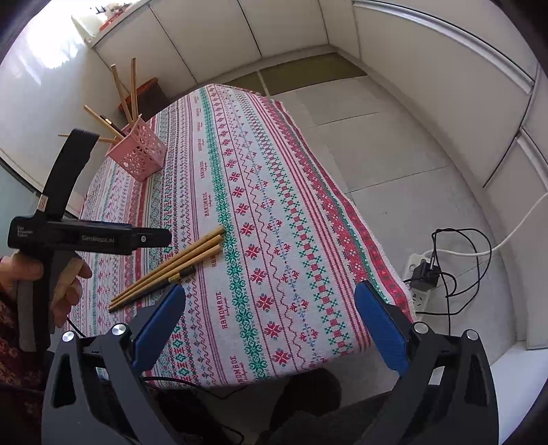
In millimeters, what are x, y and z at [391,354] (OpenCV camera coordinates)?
(49, 51, 63)

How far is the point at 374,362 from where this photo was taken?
33.2cm

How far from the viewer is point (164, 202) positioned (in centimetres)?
31.0

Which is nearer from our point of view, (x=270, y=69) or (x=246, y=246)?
(x=246, y=246)

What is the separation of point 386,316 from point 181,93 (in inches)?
55.01

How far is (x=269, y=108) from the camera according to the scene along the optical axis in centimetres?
34.6

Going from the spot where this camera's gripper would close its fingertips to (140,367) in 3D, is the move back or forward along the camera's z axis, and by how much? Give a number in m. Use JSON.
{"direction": "back", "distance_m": 0.074}

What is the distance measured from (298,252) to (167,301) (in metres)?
0.14

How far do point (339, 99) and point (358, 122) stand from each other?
0.563ft

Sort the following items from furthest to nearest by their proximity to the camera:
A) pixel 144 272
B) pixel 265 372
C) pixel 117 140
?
pixel 117 140 > pixel 144 272 > pixel 265 372

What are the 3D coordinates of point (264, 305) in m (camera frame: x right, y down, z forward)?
(-0.006, 0.077, 0.198)

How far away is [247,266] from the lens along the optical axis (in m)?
0.22

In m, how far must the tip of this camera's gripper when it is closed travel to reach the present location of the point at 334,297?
0.08

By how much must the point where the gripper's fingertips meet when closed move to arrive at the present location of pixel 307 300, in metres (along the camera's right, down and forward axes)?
(0.033, 0.032, 0.058)

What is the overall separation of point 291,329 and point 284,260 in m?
0.07

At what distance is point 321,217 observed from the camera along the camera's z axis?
0.22 meters

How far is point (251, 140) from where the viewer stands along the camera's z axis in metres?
0.31

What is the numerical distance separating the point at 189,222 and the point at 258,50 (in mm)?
1141

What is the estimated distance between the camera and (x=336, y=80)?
76.0 cm

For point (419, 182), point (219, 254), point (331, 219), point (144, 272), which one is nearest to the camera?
point (331, 219)

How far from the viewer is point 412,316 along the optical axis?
156 millimetres

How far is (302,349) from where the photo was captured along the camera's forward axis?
0.17m

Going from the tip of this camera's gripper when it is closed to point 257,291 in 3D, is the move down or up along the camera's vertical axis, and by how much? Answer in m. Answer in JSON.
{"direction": "down", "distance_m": 0.029}

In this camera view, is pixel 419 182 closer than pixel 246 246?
No

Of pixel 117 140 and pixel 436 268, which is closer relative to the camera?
pixel 436 268

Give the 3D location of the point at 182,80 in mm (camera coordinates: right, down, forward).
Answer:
(-517, -851, 938)

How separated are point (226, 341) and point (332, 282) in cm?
12.2
